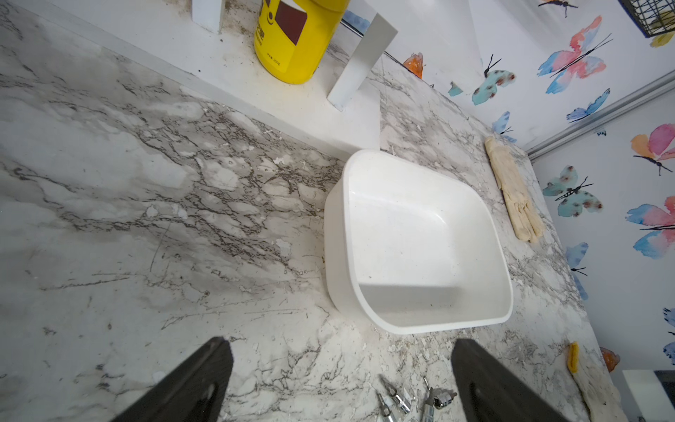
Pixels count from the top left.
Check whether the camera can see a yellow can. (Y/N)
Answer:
Y
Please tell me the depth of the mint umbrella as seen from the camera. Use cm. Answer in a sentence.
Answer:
I can't see the mint umbrella here.
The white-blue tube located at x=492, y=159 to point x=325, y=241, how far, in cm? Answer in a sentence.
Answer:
I don't see the white-blue tube anywhere in the frame.
